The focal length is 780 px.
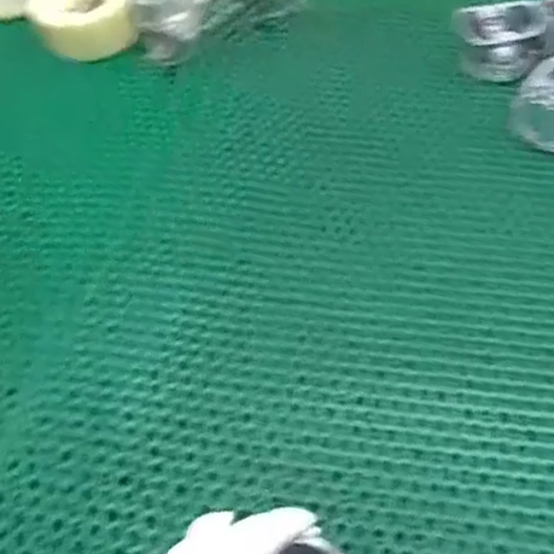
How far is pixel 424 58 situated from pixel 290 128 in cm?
15.0

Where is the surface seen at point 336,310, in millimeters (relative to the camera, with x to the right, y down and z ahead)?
(43, 24, 569)

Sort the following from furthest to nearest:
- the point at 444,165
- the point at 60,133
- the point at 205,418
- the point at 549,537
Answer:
1. the point at 60,133
2. the point at 444,165
3. the point at 205,418
4. the point at 549,537

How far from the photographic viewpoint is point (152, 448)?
20.48 inches

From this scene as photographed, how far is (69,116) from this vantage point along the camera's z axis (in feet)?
2.387

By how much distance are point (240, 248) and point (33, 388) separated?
173 millimetres

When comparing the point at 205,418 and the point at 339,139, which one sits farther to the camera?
the point at 339,139

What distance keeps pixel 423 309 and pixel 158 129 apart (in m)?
0.295

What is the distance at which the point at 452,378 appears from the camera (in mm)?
522

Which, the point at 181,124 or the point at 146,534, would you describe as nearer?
the point at 146,534

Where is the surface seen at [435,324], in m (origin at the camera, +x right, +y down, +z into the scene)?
(0.112, 0.033, 0.549)

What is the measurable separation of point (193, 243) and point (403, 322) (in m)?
0.180

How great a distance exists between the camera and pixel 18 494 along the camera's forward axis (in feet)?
1.677

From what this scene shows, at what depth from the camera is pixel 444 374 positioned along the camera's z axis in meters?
0.524

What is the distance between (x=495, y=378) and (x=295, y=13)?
0.424m

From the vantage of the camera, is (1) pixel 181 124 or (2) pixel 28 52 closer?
(1) pixel 181 124

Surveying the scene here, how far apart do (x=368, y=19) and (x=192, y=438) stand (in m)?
0.450

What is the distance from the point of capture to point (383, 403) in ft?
1.703

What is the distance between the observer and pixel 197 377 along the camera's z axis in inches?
21.63

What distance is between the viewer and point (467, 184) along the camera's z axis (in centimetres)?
62.9

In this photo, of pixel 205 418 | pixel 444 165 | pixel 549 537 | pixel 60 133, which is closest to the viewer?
pixel 549 537

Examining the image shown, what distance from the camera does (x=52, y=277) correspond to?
0.617m

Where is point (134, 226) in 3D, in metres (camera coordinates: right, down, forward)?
(-0.111, -0.042, 0.639)
